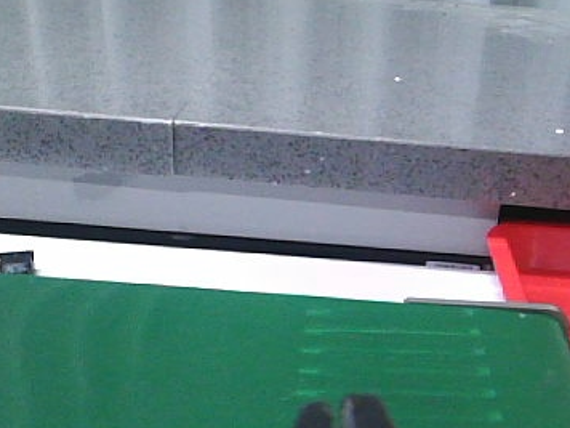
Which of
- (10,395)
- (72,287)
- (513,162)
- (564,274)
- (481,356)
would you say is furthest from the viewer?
(564,274)

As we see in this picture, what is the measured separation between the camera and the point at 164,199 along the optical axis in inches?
22.10

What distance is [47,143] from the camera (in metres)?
0.538

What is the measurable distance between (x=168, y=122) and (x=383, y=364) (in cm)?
25.9

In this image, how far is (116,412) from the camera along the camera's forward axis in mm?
295

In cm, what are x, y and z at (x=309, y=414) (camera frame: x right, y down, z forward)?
(0.3, 2.8, 10.8)

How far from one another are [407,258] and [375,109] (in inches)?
4.30

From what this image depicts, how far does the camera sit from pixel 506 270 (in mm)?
493

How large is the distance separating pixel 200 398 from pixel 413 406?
0.082 m

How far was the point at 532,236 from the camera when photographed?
20.78 inches

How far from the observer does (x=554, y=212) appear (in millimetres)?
527

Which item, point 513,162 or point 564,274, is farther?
point 564,274

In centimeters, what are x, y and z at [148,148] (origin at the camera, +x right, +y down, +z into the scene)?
(-9.0, -4.3, 53.0)

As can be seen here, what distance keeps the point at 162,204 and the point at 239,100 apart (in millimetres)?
92

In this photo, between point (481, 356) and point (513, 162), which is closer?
point (481, 356)

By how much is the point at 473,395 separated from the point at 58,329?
6.94 inches

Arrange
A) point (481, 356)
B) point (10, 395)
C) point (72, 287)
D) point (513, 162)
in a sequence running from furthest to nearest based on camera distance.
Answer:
point (513, 162), point (72, 287), point (481, 356), point (10, 395)

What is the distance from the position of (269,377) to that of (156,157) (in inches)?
10.01

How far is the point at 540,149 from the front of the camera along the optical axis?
50.3cm

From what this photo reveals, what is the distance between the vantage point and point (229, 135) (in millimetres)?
519

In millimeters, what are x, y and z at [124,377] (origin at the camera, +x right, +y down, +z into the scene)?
(-63, 64, 314)

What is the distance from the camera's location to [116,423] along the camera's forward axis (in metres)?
0.289
